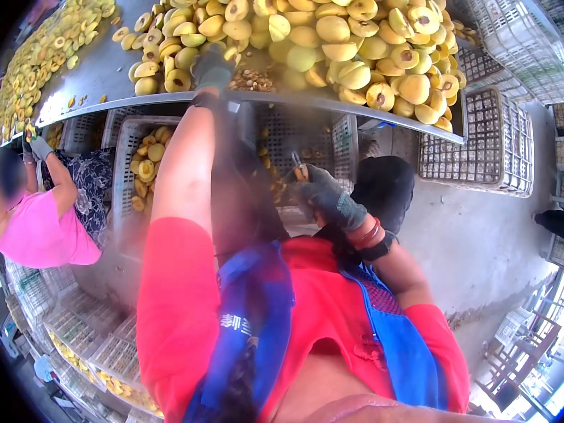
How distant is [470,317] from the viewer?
1.033m

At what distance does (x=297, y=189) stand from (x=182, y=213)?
190 millimetres

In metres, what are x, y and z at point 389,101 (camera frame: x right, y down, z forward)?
(0.249, -0.261, 0.418)

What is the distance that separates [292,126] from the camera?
85.8cm

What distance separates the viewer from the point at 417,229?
984 millimetres

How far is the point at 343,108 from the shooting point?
1.380 ft

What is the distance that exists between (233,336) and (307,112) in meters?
0.864

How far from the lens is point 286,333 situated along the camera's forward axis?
0.198m

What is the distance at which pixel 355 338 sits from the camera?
211mm

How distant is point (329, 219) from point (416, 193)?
82.5cm

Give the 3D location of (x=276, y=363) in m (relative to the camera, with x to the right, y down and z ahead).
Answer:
(-0.008, 0.144, 0.168)

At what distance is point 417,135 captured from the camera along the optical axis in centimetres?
85.5

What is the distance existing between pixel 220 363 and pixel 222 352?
1.3 centimetres

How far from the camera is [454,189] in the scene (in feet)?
2.905

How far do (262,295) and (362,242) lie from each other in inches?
8.48

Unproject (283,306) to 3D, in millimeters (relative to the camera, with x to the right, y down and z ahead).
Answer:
(1, 104, 223)

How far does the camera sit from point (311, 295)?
0.280 metres
